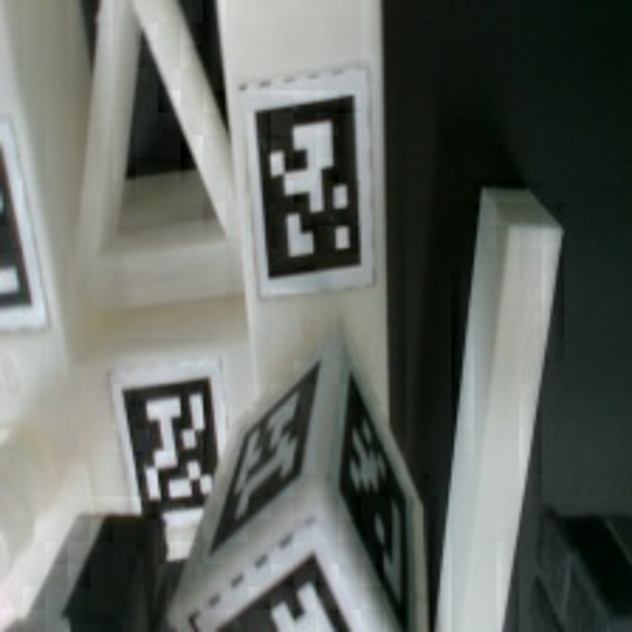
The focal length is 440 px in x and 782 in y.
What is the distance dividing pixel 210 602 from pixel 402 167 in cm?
14.4

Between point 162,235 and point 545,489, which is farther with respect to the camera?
point 545,489

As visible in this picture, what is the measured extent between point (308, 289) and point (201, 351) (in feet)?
0.086

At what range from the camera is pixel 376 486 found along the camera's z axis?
8.0 cm

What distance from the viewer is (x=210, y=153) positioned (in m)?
0.098

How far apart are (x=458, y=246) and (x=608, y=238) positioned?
6.6 centimetres

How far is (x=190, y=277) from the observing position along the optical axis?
10.5 cm

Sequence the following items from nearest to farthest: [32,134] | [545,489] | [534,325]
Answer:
1. [32,134]
2. [534,325]
3. [545,489]

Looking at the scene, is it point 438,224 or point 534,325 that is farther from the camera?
point 438,224

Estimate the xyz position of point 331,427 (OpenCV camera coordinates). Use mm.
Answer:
(2, 11, 73)

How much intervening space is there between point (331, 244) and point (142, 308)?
4.7 cm

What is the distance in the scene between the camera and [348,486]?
7.1 centimetres

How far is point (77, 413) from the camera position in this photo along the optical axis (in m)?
0.104

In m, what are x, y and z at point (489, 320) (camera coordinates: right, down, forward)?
(0.068, 0.002, 0.180)

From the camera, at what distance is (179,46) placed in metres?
0.095

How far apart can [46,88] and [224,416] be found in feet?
0.177

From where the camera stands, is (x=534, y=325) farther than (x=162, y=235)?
Yes

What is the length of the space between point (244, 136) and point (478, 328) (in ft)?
0.445

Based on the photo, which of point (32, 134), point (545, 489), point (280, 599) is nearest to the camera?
point (280, 599)

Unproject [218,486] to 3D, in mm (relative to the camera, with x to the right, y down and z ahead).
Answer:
(-20, 20, 89)

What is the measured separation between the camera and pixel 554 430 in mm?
220

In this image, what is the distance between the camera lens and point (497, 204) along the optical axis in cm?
18.0

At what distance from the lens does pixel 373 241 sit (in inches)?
3.70
